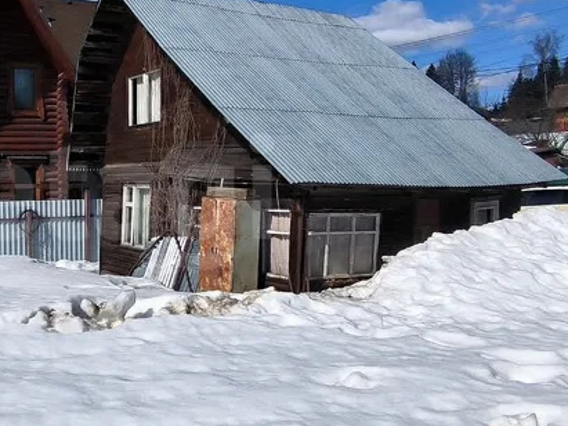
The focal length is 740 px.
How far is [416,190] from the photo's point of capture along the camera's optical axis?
1395 cm

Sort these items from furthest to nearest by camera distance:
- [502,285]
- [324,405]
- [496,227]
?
[496,227], [502,285], [324,405]

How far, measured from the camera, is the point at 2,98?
809 inches

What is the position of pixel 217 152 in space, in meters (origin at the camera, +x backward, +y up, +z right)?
(-13.56, 1.10, -1.23)

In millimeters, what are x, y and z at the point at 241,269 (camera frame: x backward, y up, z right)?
(-12668, -948, -751)

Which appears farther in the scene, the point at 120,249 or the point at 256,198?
the point at 120,249

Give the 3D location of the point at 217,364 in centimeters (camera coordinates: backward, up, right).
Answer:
(-762, -155, -69)

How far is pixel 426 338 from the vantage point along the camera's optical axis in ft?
32.0

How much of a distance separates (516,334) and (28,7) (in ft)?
51.7

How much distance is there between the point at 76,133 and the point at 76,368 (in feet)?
37.4

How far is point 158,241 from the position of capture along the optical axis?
48.2 feet

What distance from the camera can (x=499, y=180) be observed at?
15.2 meters

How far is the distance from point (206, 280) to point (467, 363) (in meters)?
5.52

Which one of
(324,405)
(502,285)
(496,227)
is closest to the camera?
(324,405)

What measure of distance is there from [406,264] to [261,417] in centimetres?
746

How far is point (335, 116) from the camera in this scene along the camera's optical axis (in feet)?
48.0

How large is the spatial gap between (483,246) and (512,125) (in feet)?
202

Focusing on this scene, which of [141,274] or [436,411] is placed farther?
[141,274]

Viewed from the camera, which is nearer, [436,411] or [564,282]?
[436,411]

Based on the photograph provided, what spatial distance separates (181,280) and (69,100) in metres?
9.82

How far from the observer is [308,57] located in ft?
56.0

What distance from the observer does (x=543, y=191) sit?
2073cm

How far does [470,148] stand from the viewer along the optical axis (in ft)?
52.8
